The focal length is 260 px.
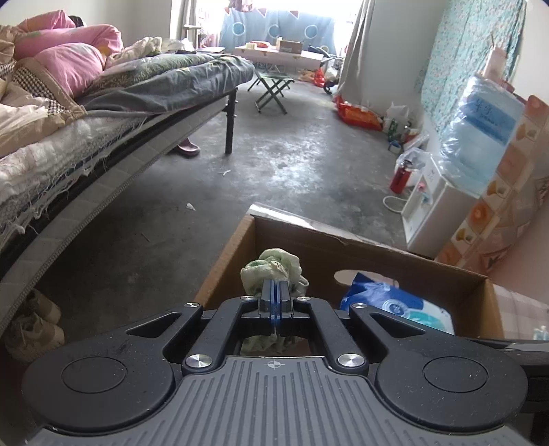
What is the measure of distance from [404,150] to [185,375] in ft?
6.030

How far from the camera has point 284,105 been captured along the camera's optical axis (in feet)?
6.378

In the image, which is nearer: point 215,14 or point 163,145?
point 163,145

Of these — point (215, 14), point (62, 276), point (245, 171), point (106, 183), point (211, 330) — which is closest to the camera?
point (211, 330)

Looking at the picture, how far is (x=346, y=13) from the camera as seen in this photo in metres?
2.286

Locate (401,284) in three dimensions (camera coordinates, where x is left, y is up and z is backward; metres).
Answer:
(-0.133, -0.062, -0.242)

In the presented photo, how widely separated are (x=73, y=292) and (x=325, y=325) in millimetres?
853

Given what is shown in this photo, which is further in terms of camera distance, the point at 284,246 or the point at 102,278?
the point at 102,278

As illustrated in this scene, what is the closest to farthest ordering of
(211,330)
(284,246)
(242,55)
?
(211,330)
(284,246)
(242,55)

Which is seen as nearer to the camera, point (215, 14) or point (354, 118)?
point (354, 118)

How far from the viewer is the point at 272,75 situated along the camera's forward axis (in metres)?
1.702

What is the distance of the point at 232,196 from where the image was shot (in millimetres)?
1021

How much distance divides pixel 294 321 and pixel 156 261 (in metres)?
0.763

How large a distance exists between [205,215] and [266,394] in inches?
35.93

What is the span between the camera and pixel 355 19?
1616 mm

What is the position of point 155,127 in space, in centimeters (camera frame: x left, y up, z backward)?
(33.7, 27.8, -63.1)

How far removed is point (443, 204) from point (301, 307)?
857 millimetres

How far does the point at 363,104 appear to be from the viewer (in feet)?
6.326

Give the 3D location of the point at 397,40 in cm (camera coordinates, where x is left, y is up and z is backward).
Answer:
(-96.3, 146.1, -146.2)

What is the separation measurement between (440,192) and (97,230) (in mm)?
1240

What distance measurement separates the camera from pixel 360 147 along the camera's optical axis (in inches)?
61.72

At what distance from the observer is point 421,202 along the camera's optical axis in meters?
0.884

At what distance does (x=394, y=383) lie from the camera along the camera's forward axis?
0.162 feet
